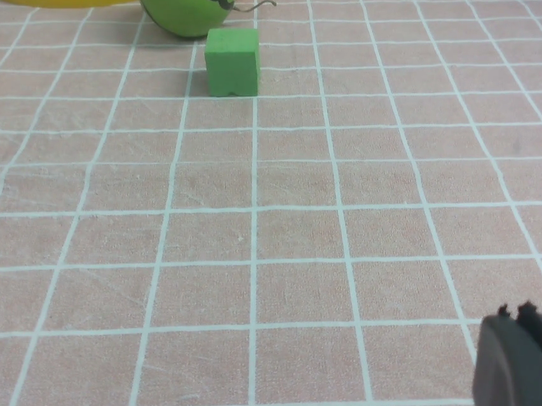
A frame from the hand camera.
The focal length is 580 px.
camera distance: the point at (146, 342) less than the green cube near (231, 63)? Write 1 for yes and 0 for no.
1

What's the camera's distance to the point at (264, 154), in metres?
0.358 metres

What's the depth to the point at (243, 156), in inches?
14.1 inches

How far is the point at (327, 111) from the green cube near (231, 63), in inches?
2.8 inches

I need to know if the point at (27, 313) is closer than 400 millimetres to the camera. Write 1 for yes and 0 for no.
1

